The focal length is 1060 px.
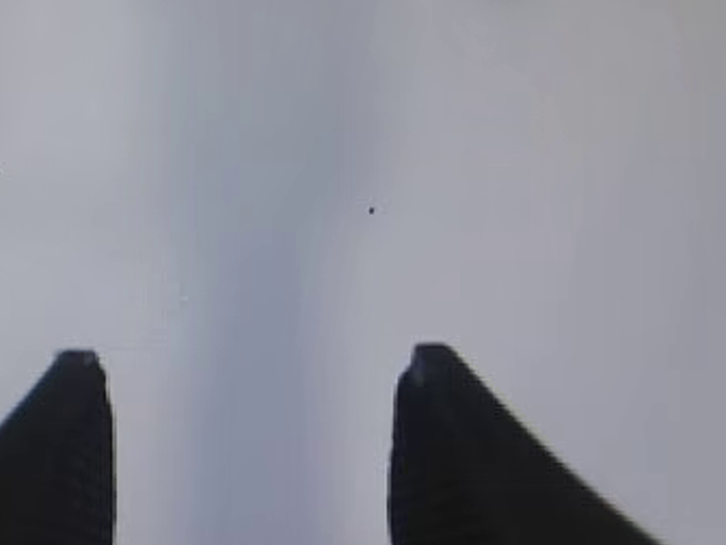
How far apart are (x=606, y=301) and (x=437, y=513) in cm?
27.5

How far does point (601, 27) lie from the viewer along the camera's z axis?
35.8 centimetres

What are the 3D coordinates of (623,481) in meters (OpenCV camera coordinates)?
(0.085, 0.068, 0.373)

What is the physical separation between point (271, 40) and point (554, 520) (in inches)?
11.33

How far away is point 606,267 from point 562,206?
0.080ft

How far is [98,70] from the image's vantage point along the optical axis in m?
0.351

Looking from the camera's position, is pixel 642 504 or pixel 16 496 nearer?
pixel 16 496

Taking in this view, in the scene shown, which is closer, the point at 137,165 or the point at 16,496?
the point at 16,496

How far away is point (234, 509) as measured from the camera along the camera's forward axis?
14.50 inches

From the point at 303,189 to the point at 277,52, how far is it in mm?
47

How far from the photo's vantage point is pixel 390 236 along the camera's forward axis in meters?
0.361

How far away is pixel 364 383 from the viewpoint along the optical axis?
366 millimetres

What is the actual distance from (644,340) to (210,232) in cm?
14.9

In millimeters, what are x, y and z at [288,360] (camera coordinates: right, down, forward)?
(-25, 30, 364)

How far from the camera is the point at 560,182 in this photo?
36.2cm

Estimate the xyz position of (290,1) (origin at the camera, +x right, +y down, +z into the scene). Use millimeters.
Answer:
(-24, -92, 352)

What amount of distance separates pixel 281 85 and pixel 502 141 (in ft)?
0.251

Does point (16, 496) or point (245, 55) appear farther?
point (245, 55)

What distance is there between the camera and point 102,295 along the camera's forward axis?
359 millimetres

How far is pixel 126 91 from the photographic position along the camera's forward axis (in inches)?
13.87

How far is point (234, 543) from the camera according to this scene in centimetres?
36.9
